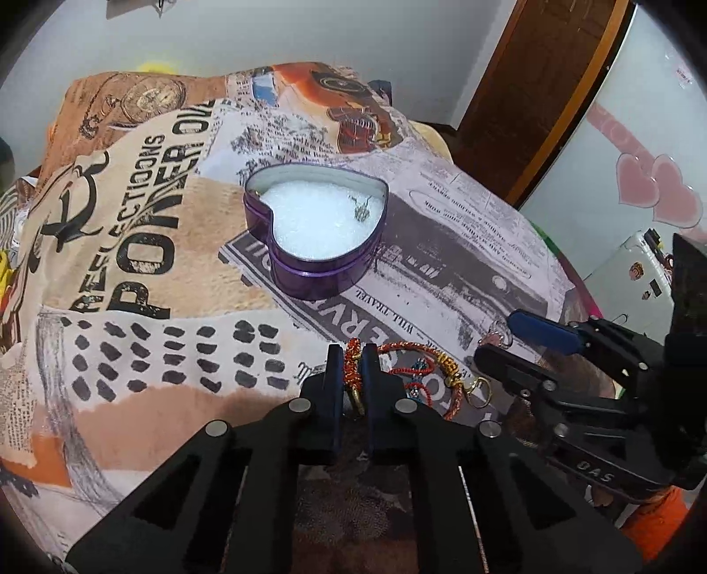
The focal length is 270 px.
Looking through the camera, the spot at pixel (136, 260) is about 0.128 metres away.
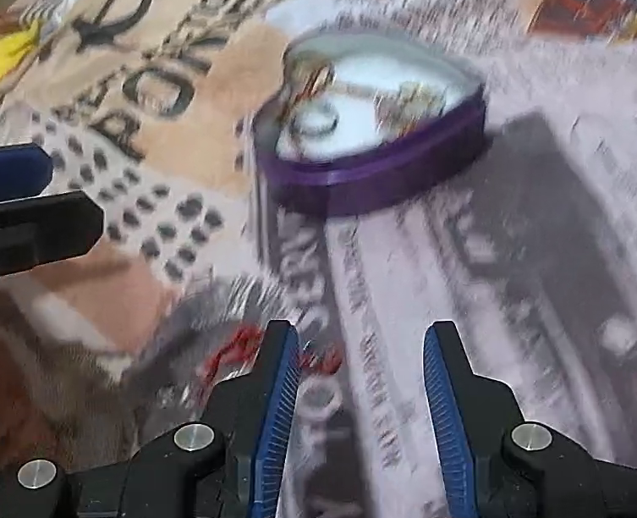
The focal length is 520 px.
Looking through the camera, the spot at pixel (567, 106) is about 0.226 metres away.
